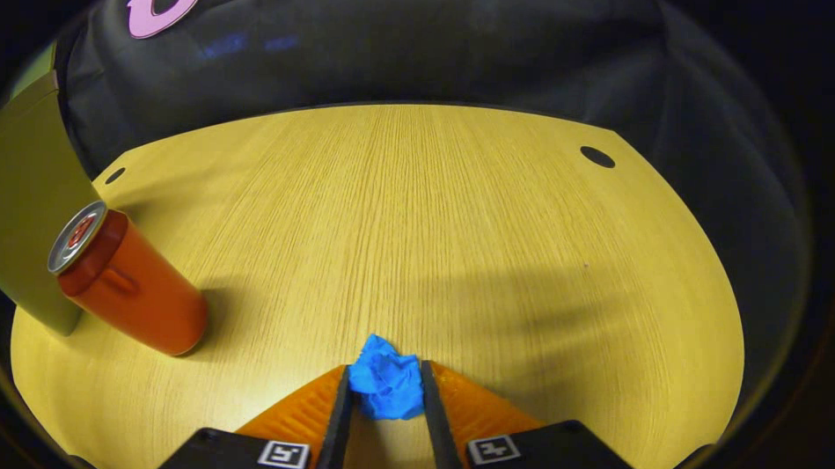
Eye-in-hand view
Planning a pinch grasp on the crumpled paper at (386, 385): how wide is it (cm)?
3.7 centimeters or so.
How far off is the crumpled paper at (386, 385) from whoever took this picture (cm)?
That's 13.8 centimeters.
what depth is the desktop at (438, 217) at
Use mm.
It's about 241 millimeters away.
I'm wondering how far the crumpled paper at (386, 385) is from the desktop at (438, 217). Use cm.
Estimated: 16.3 centimeters.
